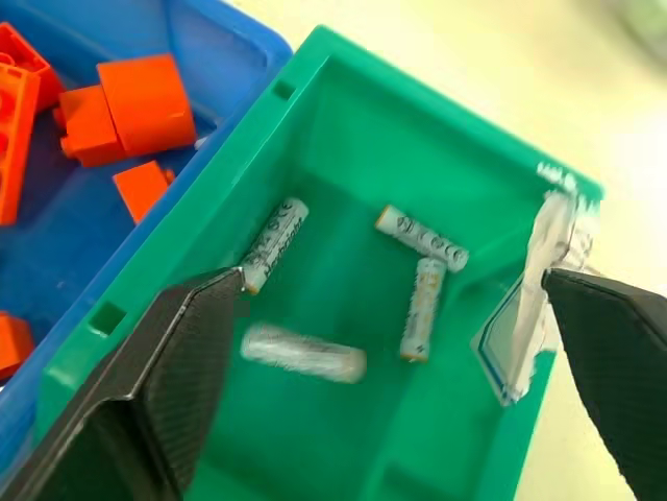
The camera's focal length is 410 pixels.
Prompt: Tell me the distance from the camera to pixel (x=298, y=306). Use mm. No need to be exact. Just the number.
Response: 195

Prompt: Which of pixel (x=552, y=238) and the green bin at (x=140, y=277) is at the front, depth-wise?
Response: green bin at (x=140, y=277)

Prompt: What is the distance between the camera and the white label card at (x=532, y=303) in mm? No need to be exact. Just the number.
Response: 122

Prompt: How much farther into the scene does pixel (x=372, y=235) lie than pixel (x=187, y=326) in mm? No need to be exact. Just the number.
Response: 149

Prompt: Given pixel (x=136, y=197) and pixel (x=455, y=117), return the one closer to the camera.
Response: pixel (x=455, y=117)

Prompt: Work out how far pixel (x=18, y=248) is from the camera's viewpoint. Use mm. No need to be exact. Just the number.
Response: 172

